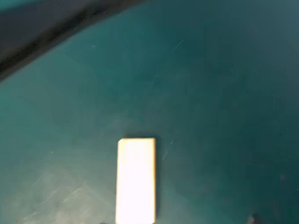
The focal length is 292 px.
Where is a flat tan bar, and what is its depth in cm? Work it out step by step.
Pixel: (136, 182)
Opposite edges: (116, 181), (156, 181)
Span in pixels = 156 - 116 = 40 px
Actual span ≈ 3.2 cm
Distance = focal length × actual span / span in pixels = 292 × 3.2 / 40 = 23.4 cm
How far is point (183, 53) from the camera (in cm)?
28.1
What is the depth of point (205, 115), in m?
0.262
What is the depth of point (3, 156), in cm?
25.8
